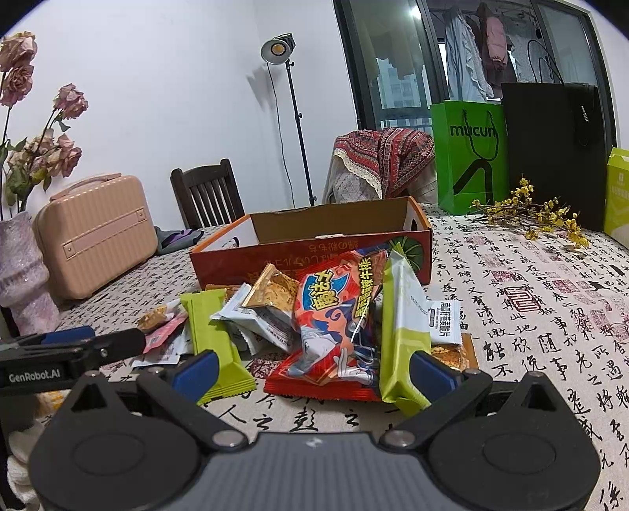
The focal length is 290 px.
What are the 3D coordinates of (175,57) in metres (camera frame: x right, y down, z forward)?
(-0.614, -0.996, 0.880)

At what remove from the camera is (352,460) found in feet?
0.164

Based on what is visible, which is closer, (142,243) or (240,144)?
(142,243)

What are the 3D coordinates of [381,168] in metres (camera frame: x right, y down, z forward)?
(0.281, -0.490, 1.151)

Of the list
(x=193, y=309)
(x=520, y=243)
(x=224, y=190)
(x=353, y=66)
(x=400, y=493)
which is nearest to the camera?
(x=400, y=493)

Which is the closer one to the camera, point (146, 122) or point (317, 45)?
point (146, 122)

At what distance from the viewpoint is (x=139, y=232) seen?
2.101 feet

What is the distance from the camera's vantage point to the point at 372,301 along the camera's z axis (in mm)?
224

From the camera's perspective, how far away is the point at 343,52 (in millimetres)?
1567

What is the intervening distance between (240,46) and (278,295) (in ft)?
6.297

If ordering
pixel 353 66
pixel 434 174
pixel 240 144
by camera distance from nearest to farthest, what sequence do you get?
pixel 434 174, pixel 240 144, pixel 353 66

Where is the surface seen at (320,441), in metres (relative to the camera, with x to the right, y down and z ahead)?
(0.001, 0.033, 0.056)

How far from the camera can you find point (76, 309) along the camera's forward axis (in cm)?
47.5

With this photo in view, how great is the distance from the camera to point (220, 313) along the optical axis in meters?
0.263

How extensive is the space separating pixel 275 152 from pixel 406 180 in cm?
111.6

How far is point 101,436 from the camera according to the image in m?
0.045

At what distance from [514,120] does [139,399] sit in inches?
29.78

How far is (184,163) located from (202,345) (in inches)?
41.65

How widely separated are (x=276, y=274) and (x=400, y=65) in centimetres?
218.5

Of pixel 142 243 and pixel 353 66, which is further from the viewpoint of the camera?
pixel 353 66

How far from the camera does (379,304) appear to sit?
220mm

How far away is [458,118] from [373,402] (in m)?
0.605

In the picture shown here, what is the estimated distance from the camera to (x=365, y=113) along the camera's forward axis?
1.794 m
